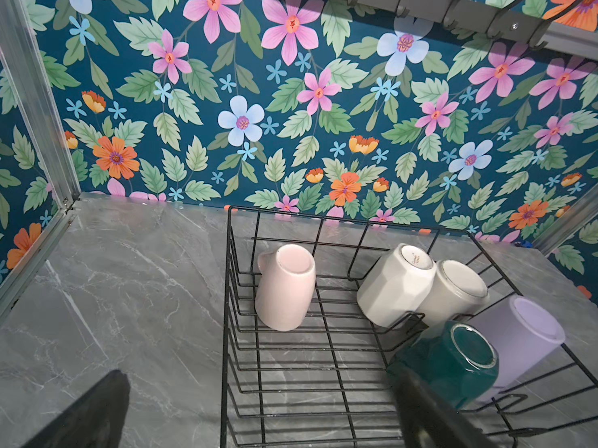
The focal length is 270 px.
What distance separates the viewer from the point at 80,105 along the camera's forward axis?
439 millimetres

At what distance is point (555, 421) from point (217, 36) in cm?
75.3

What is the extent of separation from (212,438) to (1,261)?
1.406ft

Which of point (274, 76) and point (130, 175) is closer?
point (274, 76)

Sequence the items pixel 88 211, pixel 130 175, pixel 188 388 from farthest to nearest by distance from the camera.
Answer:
pixel 130 175, pixel 88 211, pixel 188 388

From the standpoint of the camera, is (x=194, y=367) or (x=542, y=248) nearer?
(x=194, y=367)

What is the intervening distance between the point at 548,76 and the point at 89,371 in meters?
0.860

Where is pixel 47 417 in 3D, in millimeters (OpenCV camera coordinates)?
(-275, 200, 258)

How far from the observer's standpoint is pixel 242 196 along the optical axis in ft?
1.976

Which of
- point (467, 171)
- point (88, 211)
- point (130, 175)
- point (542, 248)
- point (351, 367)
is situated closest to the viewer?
point (351, 367)

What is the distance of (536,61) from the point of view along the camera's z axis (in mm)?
538

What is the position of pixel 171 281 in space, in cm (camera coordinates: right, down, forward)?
(-21.3, 9.0, 42.4)

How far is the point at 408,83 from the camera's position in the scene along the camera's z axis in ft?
1.710

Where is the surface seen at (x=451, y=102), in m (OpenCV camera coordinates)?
(0.282, -0.215, 0.556)

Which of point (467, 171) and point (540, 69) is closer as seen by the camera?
point (540, 69)

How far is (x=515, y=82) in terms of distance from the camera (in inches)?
21.82

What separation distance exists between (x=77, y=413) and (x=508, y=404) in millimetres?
569

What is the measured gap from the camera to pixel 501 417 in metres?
0.417

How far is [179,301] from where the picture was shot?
0.402 meters

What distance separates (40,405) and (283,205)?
1.649 ft

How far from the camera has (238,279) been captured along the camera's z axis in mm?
463

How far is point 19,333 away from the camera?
305 mm

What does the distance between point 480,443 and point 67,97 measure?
62.9 cm
